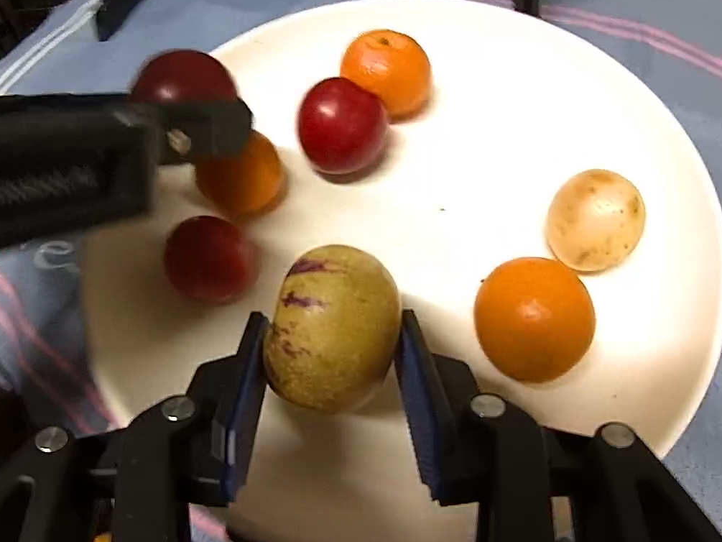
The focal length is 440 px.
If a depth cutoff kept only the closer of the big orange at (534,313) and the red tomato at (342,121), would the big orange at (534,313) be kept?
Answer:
Yes.
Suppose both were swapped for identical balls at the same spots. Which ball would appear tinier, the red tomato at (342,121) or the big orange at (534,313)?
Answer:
The red tomato.
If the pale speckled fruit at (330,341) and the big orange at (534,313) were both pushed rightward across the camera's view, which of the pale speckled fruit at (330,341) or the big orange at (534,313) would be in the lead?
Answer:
The big orange.
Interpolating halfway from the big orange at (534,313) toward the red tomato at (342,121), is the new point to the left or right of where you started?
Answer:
Left.
